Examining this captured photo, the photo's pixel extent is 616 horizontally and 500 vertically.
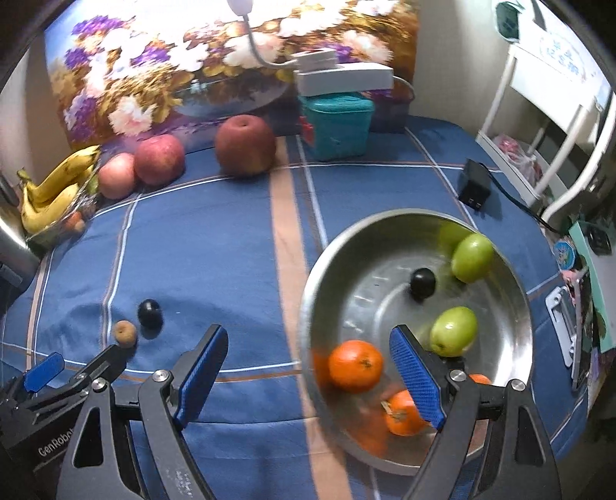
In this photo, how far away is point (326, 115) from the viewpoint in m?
0.230

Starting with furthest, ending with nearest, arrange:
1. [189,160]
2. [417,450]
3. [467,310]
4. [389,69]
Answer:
1. [189,160]
2. [389,69]
3. [467,310]
4. [417,450]

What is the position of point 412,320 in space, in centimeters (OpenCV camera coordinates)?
(9.4, 5.0, 19.3)

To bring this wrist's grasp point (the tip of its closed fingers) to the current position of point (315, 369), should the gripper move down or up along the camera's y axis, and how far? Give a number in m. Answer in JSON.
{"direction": "down", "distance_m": 0.034}

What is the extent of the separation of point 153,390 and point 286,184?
0.248 metres

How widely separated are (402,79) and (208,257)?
339 mm

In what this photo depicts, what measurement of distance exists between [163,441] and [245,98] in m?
0.363

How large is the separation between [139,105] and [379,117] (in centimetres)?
37.5

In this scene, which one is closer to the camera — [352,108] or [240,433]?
[240,433]

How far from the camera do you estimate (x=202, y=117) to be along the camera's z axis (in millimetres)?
271

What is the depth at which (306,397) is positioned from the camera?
16.2cm

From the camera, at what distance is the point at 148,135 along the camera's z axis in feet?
0.864

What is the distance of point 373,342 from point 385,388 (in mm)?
41

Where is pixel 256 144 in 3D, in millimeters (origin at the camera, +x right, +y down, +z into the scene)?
(-57, -134, 236)

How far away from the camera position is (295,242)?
22.2 centimetres

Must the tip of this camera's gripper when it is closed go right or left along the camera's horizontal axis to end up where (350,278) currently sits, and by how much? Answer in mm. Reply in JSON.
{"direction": "right", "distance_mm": 37}

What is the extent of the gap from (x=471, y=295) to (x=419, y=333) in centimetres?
7.9

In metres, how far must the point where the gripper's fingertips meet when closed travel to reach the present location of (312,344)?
0.033

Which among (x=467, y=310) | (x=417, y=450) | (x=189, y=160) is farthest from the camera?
(x=189, y=160)

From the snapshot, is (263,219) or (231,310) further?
(263,219)

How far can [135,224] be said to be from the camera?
24.0cm

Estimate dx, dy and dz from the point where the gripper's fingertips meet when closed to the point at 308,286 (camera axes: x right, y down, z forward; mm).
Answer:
(0, -20, 44)

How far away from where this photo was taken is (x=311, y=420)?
0.153 m

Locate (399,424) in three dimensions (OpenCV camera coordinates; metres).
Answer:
(0.064, 0.112, 0.127)

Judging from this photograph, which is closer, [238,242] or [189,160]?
[238,242]

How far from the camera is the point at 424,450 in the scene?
0.410 ft

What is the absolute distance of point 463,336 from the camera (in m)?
0.149
